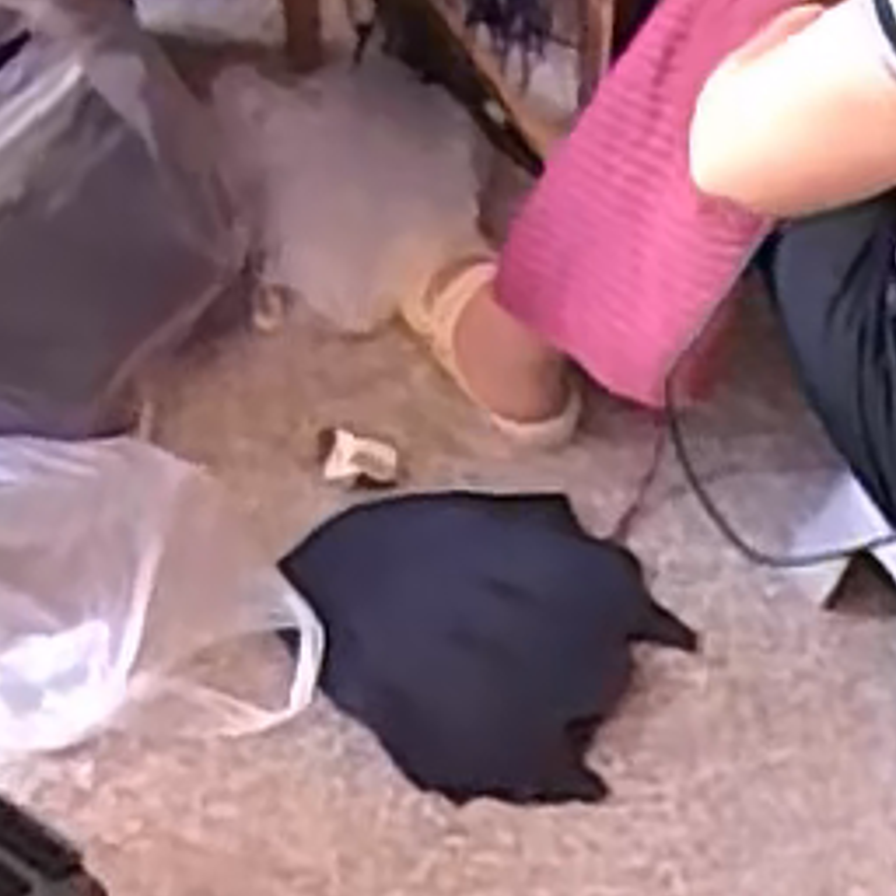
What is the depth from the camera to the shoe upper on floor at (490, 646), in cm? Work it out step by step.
Opposite edges: (323, 641), (698, 641)
Actual span across the view ≈ 27.2 cm
Apparent span = 698 - 323 = 375 px
Focal length ≈ 2040 px
Distance from the camera = focal length * actual span / apparent span = 2040 * 27.2 / 375 = 148.0 cm
